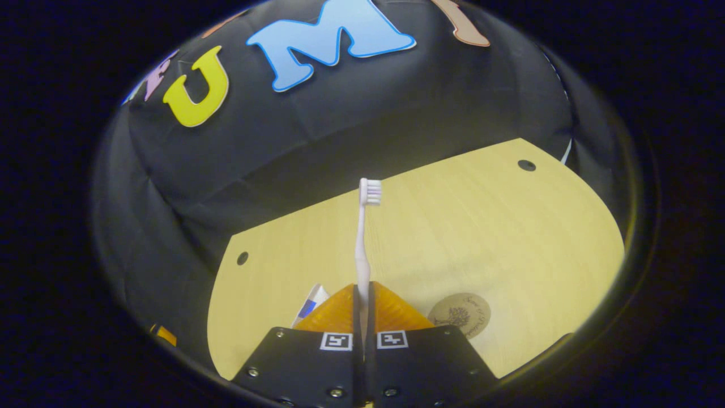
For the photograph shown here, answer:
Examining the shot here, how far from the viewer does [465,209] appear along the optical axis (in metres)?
0.335

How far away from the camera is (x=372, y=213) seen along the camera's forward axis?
45.1 centimetres

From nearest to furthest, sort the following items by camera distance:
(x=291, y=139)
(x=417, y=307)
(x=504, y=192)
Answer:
(x=417, y=307) < (x=504, y=192) < (x=291, y=139)

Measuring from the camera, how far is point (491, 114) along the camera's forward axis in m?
0.349

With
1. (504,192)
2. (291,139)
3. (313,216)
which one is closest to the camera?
(504,192)

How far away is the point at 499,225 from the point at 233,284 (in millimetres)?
721

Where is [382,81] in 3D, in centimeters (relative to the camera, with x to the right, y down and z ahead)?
(5.7, -35.6, 30.3)

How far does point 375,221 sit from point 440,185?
19.2 centimetres

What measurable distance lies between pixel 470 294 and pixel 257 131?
0.624 m

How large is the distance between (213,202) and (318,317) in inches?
31.31

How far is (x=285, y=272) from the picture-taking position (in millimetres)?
420

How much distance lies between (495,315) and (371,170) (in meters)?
0.491

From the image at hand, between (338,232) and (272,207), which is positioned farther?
(272,207)

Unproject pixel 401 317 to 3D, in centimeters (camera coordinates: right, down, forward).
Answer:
(2.6, 6.4, 9.5)

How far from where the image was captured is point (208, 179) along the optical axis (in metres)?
0.520

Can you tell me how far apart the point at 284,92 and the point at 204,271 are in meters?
1.160

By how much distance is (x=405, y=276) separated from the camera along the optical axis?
0.295m

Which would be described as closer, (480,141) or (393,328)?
(393,328)

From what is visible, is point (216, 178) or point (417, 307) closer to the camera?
point (417, 307)

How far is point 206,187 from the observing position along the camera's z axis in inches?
21.55

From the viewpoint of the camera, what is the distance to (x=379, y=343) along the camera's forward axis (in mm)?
66

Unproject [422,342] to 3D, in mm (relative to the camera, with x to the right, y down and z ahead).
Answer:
(29, 62, 63)

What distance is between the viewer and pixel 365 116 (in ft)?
1.252
